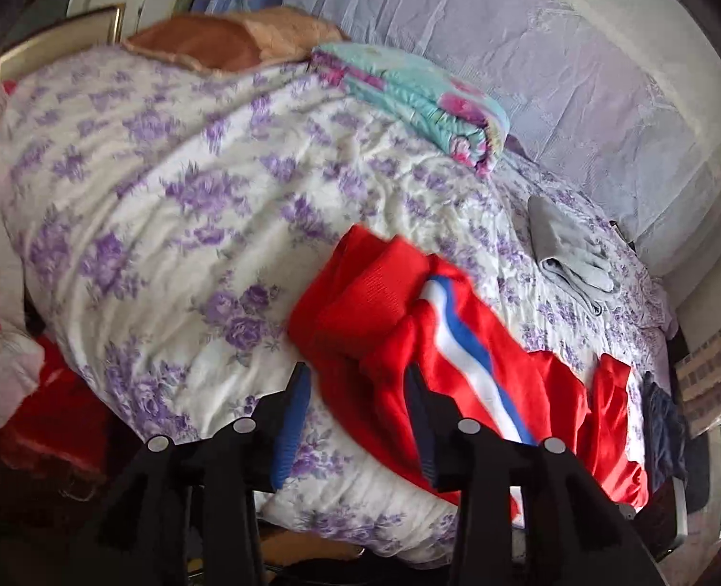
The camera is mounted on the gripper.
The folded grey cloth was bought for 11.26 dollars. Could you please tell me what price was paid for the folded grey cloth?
11.26 dollars

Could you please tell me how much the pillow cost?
The photo can't show that.

Depth to the folded grey garment located at (569,258), please. Answer in inches. Use a full sentence.
The distance between the camera and the folded grey garment located at (569,258) comes out to 15.9 inches.

I'm wondering how far point (123,305) is from the flowered bedsheet located at (178,234). Answer in inches. Use a full sentence.
The distance separating the flowered bedsheet located at (178,234) and point (123,305) is roughly 2.4 inches.

How far is point (473,70) from me, looking through this camera in inches? Use a full sentence.
Judging by eye, point (473,70) is 25.7 inches from the camera.

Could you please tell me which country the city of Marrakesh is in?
Marrakesh is in Morocco.

From the folded grey garment located at (569,258), how far is the folded floral quilt located at (421,99) in inches? Use a full sentence.
Going straight from the folded grey garment located at (569,258) to the folded floral quilt located at (421,99) covers 15.7 inches.

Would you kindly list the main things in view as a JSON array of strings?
["bed with a purple-flowered sheet", "red garment with white and blue stripes", "folded floral quilt", "brown and orange pillow", "folded grey cloth", "dark navy garment", "black gripper jaws"]

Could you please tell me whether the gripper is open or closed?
It is open.

